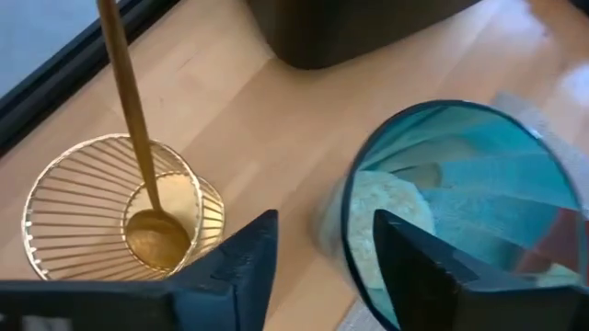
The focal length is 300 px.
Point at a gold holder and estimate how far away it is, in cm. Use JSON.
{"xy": [86, 198], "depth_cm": 23.2}
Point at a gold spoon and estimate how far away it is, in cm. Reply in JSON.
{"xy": [156, 235], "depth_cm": 21.5}
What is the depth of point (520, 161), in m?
0.123
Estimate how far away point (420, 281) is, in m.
0.073
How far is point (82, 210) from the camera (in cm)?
23.0
